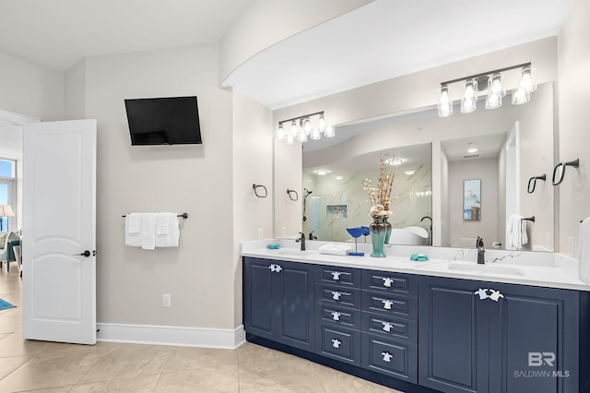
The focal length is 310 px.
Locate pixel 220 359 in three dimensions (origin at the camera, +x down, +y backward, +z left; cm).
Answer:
(144, -275, 66)

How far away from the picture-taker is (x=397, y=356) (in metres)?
2.19

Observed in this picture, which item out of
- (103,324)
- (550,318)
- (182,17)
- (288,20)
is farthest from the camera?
(103,324)

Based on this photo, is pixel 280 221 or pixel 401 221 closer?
pixel 401 221

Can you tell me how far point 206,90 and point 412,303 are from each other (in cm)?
262

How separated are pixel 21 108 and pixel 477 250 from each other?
14.6 ft

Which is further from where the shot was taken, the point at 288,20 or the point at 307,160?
the point at 307,160

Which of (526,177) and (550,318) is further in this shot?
(526,177)

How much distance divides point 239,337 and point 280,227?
1209mm

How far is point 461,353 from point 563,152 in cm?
150

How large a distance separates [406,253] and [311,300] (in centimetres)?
93

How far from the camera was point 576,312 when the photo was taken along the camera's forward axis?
167 cm

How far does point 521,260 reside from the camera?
2287mm

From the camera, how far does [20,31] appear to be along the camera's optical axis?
2.77 meters

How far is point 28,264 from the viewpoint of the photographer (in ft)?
10.3

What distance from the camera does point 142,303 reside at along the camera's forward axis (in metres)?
3.10

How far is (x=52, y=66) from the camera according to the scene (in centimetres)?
336

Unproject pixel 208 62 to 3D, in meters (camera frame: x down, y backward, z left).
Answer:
(-1.32, -3.07, 0.85)

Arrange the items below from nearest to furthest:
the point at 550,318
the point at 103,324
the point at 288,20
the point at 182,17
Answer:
1. the point at 550,318
2. the point at 288,20
3. the point at 182,17
4. the point at 103,324

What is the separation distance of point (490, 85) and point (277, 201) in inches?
89.3

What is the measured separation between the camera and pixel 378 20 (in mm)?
2043

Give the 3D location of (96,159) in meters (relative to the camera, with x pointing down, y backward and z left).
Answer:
(-0.37, -3.12, 1.99)

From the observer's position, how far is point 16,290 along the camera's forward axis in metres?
5.18
